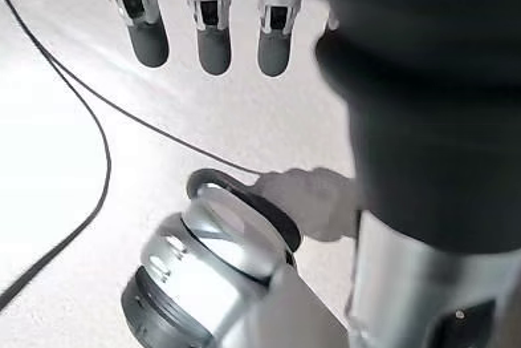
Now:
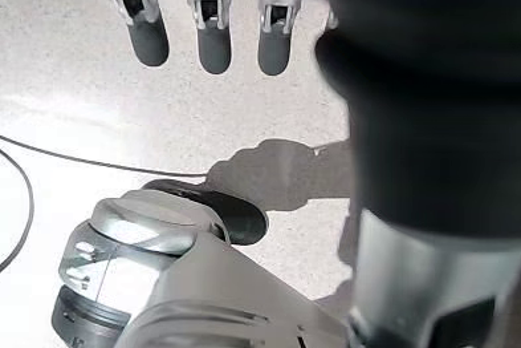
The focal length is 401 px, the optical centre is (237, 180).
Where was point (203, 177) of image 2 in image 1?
[257, 181]
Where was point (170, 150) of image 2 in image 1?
[233, 146]
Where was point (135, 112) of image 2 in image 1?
[213, 99]
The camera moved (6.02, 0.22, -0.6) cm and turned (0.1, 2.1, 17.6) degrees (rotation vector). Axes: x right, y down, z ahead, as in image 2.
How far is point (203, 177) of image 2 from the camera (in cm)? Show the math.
In image 1: (257, 181)
Lens distortion: small
Corrected for the turn = (257, 181) rotated by (-0.1, -2.1, -17.6) degrees = (242, 178)
Disparity in x = 242 - 203 = 39 px
Pixels from centre = 242 - 237 = 5 px
Depth = (focal length * move right - pixels from centre * move ahead) / disparity = (401 * 6.02 - 5 * (-0.6)) / 39 = (2414.02 - (-3)) / 39 = 2417.02 / 39 = 62.0 cm
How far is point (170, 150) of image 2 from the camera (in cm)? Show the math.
In image 1: (233, 146)
Lens distortion: small
Corrected for the turn = (233, 146) rotated by (-0.1, -2.1, -17.6) degrees = (209, 152)
Disparity in x = 209 - 170 = 39 px
Pixels from centre = 209 - 237 = -28 px
Depth = (focal length * move right - pixels from centre * move ahead) / disparity = (401 * 6.02 - (-28) * (-0.6)) / 39 = (2414.02 - 16.8) / 39 = 2397.22 / 39 = 61.5 cm
